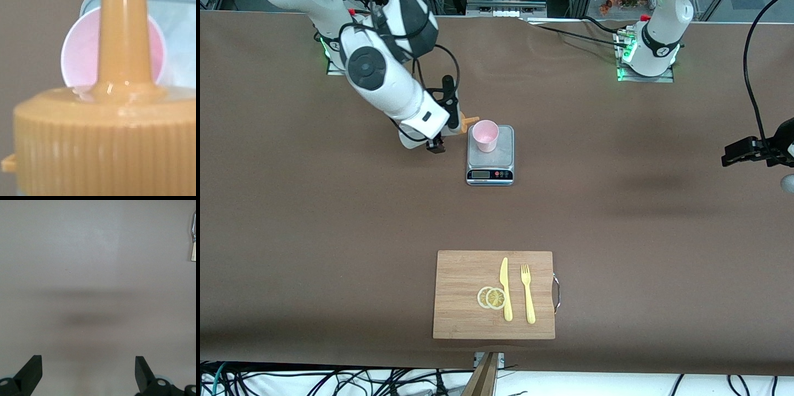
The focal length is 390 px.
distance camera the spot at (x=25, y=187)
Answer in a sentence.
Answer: Its depth is about 8.1 centimeters.
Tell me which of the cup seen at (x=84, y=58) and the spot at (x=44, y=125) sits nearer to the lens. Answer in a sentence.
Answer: The spot at (x=44, y=125) is nearer the lens.
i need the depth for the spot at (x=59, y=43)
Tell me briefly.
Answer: Estimated at 42.9 centimeters.
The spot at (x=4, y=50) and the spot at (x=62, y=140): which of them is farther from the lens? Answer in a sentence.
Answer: That would be the spot at (x=4, y=50).
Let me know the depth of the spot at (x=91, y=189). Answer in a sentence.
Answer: I'd say 7.1 centimeters.
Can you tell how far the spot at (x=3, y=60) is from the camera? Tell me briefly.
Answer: Depth: 44.8 centimeters.
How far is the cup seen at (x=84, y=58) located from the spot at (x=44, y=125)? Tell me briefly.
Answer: Just about 20.8 centimeters.
